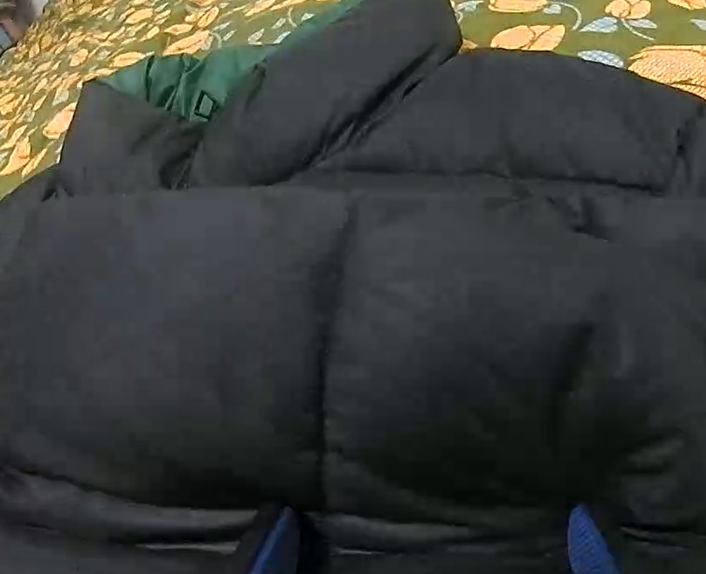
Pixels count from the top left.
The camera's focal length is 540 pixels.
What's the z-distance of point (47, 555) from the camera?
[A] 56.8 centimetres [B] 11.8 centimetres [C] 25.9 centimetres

B

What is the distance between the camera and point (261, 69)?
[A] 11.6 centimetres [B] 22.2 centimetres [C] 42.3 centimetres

B

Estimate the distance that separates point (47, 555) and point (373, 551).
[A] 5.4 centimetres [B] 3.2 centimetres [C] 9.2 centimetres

C

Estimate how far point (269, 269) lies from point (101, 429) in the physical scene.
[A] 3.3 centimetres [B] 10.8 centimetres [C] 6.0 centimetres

C

